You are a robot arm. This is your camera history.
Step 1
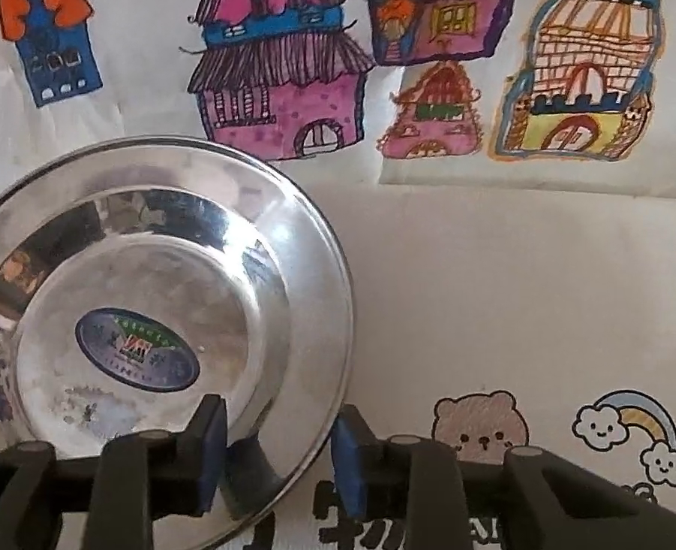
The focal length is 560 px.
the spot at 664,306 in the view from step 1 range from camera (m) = 0.241
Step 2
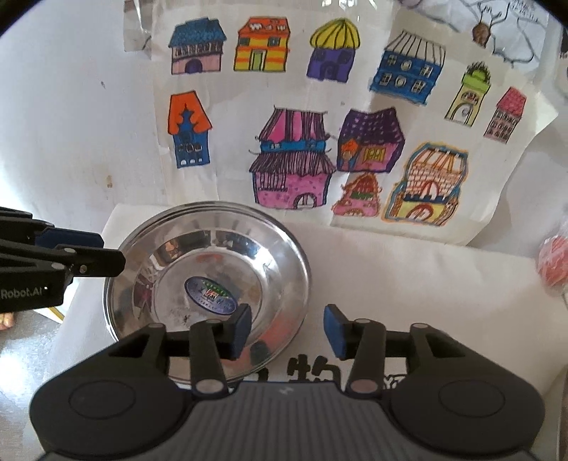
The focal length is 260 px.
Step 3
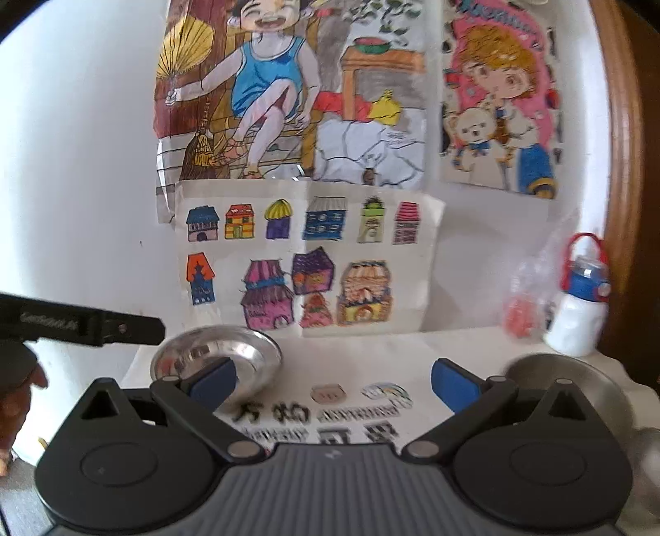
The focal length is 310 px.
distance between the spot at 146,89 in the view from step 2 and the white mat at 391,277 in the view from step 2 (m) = 0.292
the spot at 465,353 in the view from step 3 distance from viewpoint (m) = 0.421
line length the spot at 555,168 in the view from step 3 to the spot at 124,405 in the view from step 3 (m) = 0.619
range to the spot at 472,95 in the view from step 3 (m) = 0.356
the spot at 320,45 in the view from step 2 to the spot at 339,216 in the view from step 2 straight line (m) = 0.173
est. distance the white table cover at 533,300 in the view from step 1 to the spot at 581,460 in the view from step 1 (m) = 0.076
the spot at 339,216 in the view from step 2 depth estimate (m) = 0.276
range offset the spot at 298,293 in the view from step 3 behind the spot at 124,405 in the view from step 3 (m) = 0.375
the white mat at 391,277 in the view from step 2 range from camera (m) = 0.244
